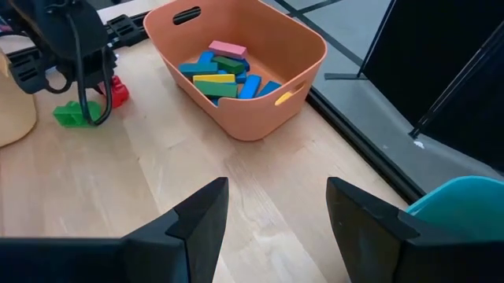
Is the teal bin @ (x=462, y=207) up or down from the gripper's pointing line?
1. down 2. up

1

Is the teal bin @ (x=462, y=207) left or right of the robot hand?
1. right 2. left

1

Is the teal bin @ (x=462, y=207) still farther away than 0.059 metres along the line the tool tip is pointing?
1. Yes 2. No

1

